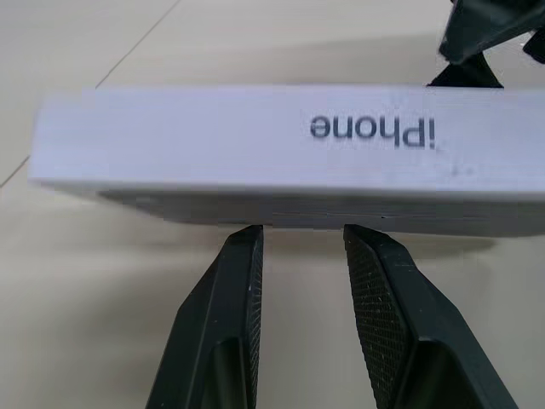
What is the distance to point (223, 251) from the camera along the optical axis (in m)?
0.074

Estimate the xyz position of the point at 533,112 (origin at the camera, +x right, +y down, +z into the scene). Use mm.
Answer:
(56, -20, 72)

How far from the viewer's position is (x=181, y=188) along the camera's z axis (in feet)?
0.255

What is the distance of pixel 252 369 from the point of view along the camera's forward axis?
6.2 cm

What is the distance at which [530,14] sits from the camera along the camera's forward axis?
86 mm

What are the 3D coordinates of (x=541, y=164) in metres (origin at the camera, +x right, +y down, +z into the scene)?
(0.056, -0.009, 0.069)

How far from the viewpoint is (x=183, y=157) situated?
0.251ft

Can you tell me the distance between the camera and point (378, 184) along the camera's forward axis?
75 mm

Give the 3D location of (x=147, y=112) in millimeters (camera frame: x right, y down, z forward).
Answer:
(-31, -23, 83)

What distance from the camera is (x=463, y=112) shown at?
0.073 meters

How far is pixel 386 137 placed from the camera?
0.254ft

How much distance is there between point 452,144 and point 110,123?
8.2 centimetres

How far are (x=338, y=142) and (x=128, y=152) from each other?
50 millimetres

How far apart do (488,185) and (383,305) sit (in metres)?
0.036

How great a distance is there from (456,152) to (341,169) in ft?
0.085

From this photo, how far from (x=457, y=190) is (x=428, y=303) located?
29 millimetres

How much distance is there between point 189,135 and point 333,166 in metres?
0.034

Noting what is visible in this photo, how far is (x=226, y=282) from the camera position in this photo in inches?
2.64
